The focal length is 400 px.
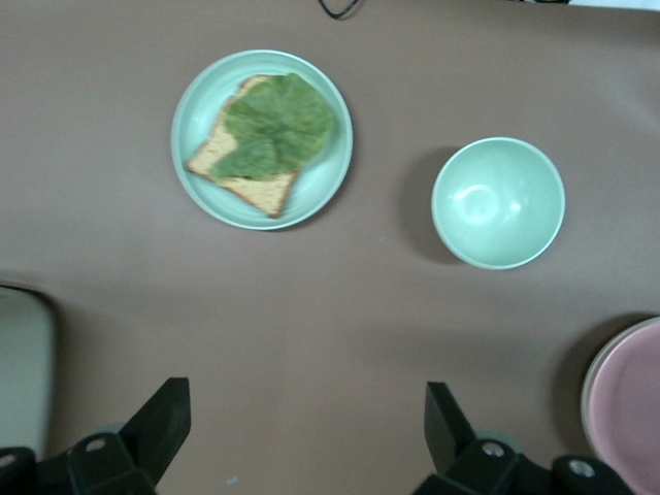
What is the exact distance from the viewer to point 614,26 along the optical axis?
1.471 ft

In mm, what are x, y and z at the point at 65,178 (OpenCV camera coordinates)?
(-317, -86, 469)

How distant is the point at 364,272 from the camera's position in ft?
1.518

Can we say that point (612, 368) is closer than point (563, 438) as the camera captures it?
Yes

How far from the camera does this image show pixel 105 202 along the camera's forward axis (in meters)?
0.468

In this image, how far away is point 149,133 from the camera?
0.465 m

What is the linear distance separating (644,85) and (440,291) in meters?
0.326

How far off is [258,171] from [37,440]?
39.9 cm

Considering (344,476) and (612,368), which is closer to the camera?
(612,368)

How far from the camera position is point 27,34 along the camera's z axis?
465mm

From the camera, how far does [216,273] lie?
1.533 feet

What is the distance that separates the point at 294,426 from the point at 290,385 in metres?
0.050

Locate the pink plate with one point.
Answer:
(631,407)

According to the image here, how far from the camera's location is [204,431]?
473mm

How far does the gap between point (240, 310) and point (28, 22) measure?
418 millimetres

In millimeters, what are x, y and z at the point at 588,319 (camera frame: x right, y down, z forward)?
(294, 78, 457)

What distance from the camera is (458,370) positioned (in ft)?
1.519
